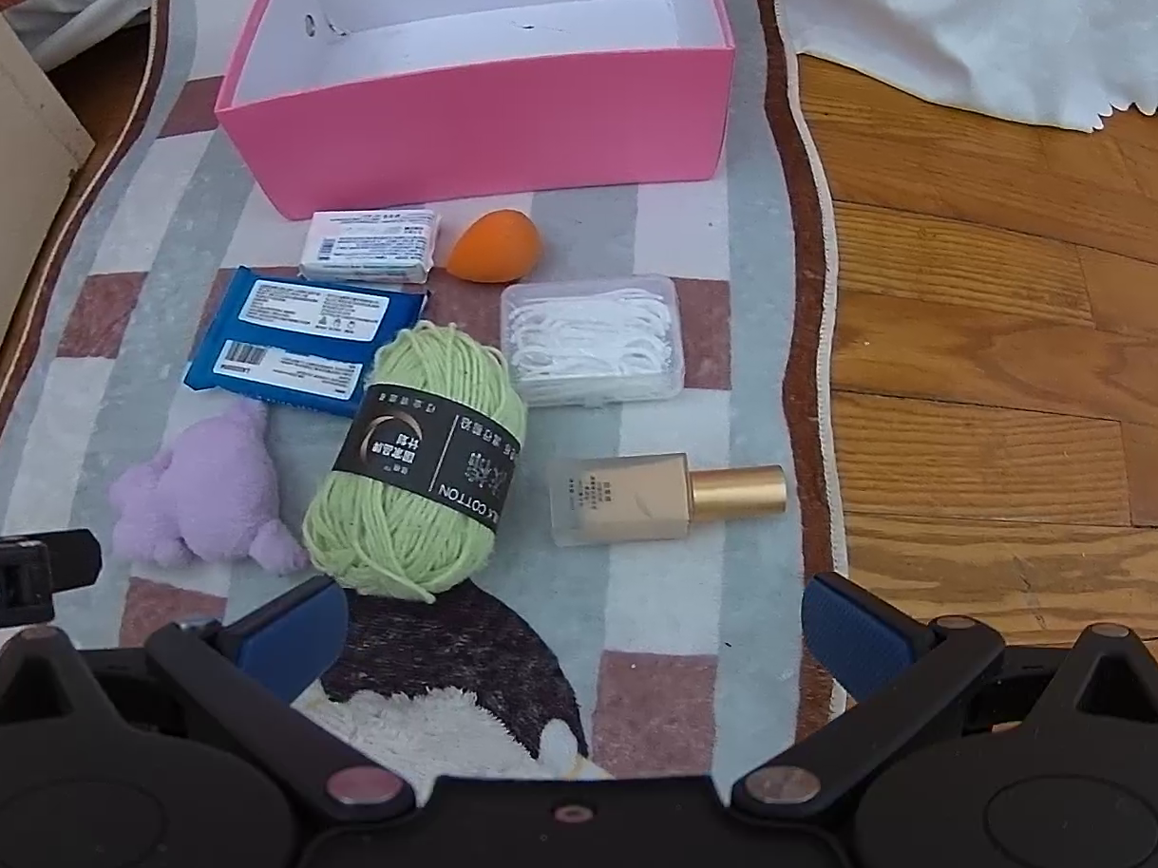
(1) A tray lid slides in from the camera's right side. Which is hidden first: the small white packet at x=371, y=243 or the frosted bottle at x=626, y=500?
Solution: the frosted bottle
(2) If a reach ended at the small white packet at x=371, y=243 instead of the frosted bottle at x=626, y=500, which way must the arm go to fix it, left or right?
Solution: right
